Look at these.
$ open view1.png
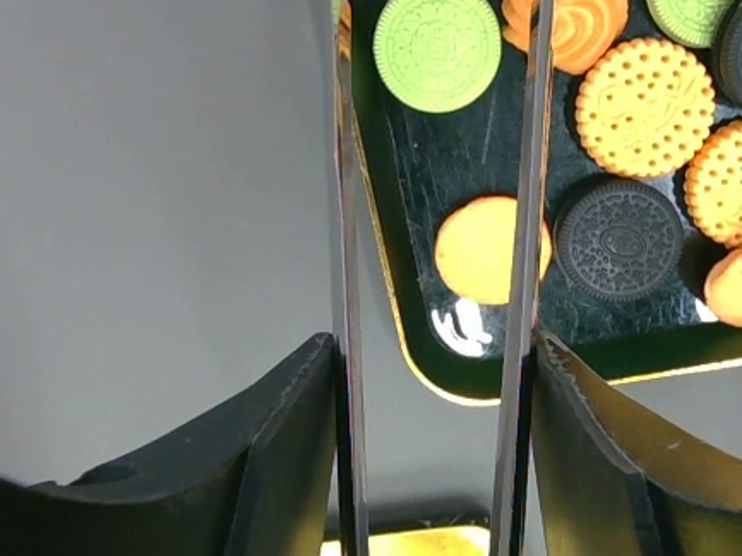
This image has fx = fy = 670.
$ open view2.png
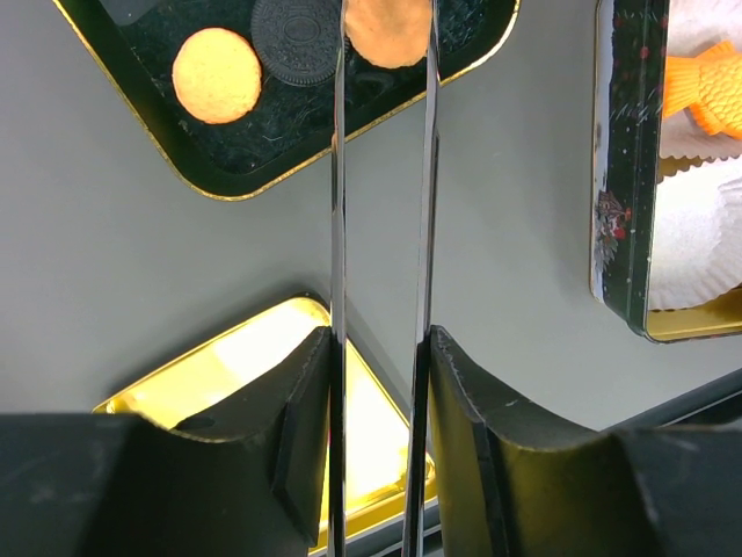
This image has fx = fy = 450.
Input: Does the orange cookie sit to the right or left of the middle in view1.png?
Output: Right
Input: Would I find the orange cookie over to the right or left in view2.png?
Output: Left
